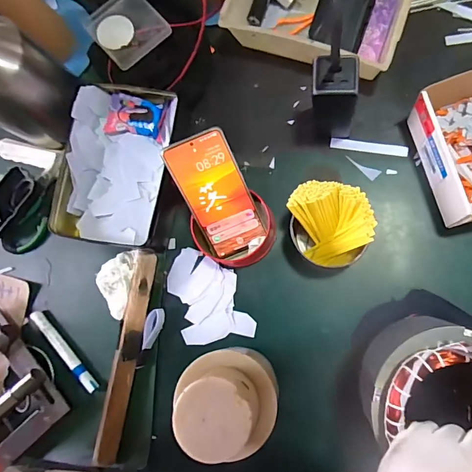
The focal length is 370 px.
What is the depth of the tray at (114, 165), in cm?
51.5
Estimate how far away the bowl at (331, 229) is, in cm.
47.1
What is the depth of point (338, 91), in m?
0.445
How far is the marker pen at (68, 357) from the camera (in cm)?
51.8
